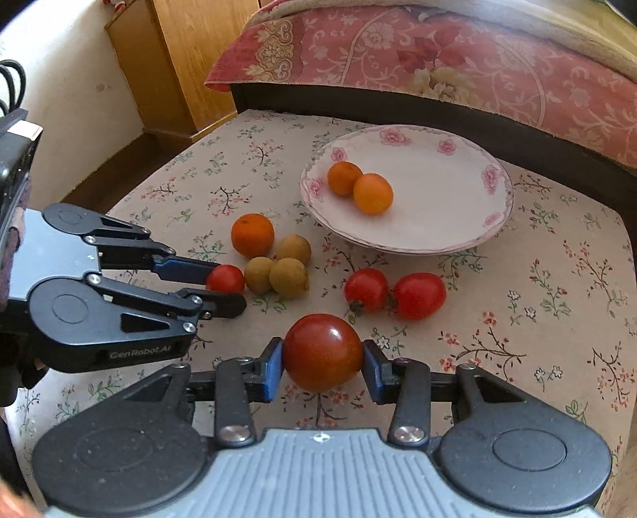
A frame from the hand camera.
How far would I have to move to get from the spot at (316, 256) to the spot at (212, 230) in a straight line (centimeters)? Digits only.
11.1

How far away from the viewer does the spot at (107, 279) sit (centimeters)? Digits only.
12.6

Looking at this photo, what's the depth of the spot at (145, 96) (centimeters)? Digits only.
77.8

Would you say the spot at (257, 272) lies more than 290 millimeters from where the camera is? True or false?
False.

